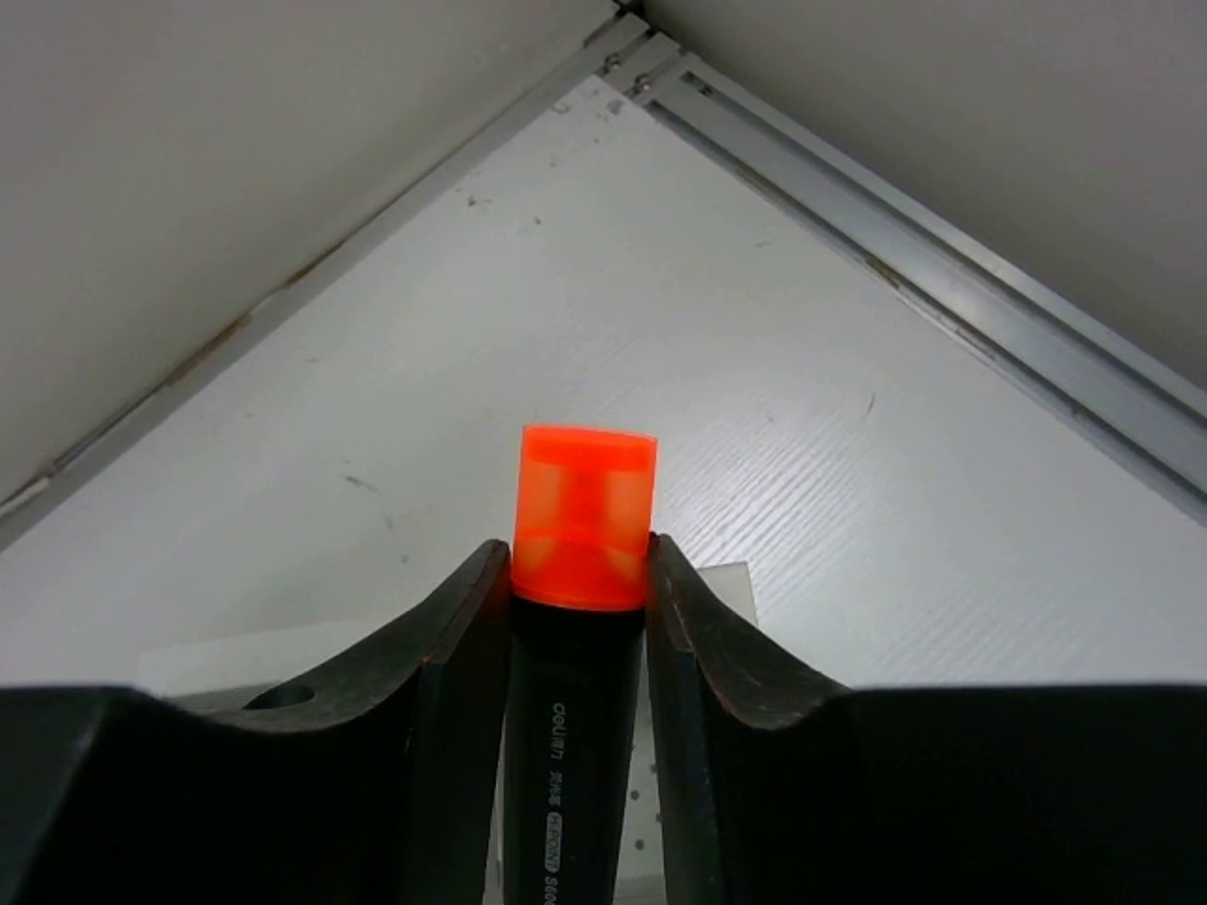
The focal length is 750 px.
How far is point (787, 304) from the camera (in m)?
0.373
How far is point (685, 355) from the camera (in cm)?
37.3
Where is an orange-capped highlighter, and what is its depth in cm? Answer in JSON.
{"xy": [585, 504], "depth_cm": 13.1}
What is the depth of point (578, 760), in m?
0.134
